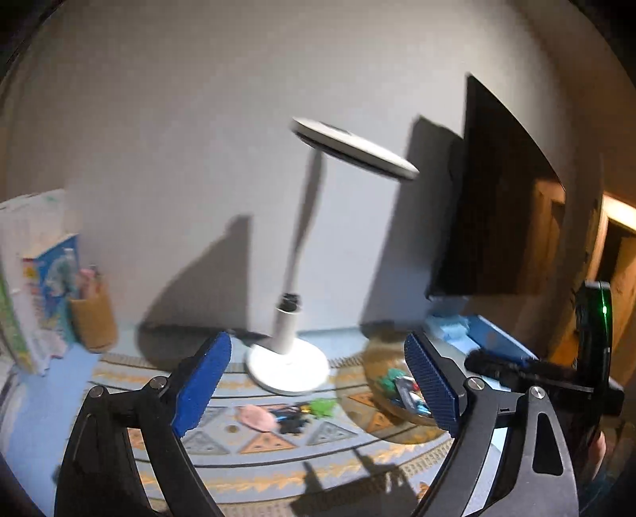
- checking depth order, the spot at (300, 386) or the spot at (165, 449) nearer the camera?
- The spot at (165, 449).
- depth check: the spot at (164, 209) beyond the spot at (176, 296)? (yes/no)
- No.
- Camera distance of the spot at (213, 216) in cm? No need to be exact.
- 40 centimetres.
